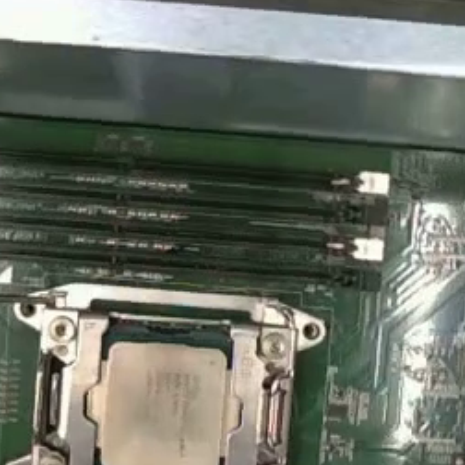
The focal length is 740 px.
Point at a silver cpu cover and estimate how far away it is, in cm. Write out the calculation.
Position in the image: (163, 384)
Opposite edges: (36, 394), (290, 413)
Size in pixels = sqrt((290 - 36)^2 + (413 - 394)^2) = 255 px
True size: about 8.3 cm
Depth = focal length * true size / size in pixels = 740 * 8.3 / 255 = 24.1 cm
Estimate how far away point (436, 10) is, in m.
0.094
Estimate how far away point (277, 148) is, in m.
0.239
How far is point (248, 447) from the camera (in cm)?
23.6
